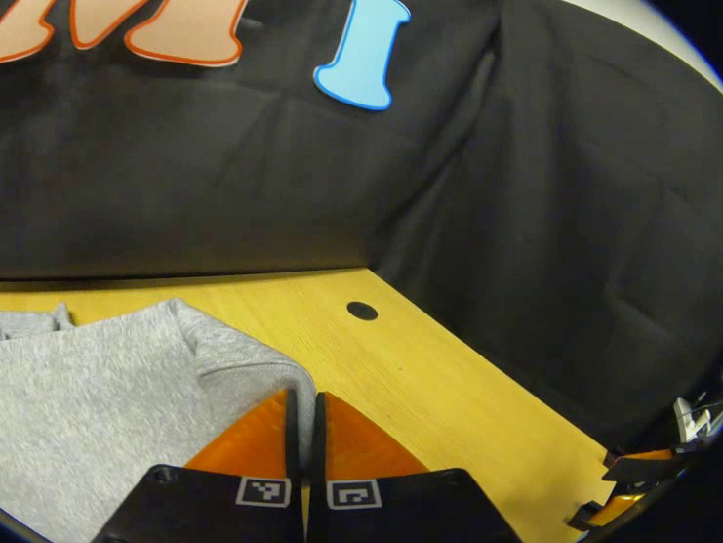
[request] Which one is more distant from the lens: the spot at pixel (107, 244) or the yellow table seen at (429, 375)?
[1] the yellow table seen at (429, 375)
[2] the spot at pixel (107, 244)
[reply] 1
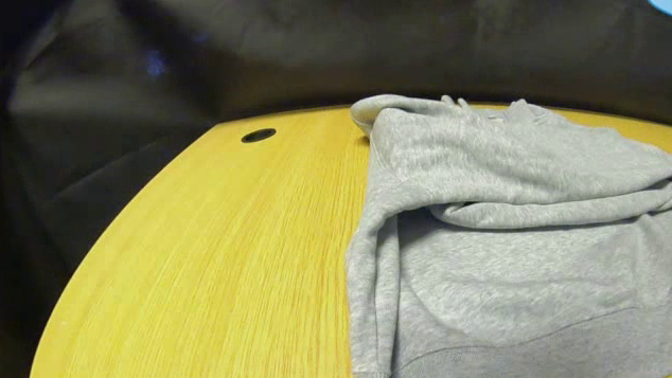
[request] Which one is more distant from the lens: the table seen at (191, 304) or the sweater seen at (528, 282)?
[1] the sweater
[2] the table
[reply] 2
